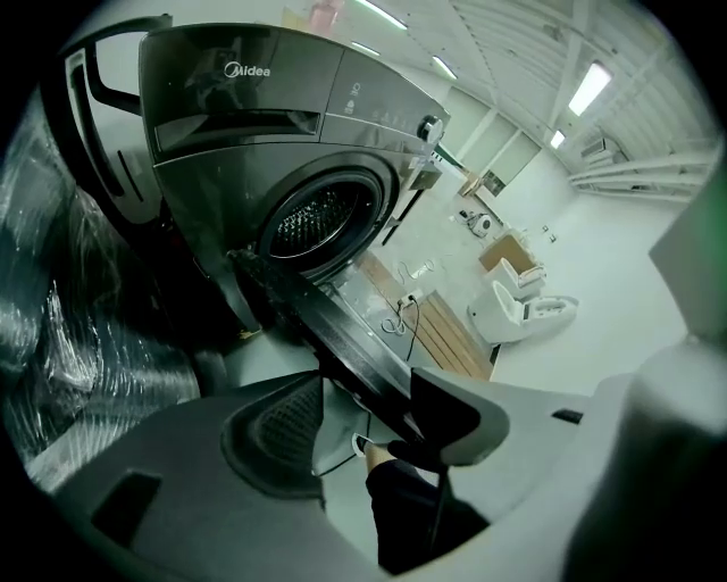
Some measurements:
(1) Please tell me the depth of point x=471, y=208 as seen from the camera. Measure in millimetres.
Solution: 3750 mm
(2) Depth of point x=327, y=207 from the viewer, in millimetres?
Solution: 539 mm
(3) Point x=290, y=180 and point x=440, y=199: which is further from the camera?
Solution: point x=440, y=199
(4) Out of point x=433, y=201 and point x=369, y=268, which is closer in?
Solution: point x=369, y=268
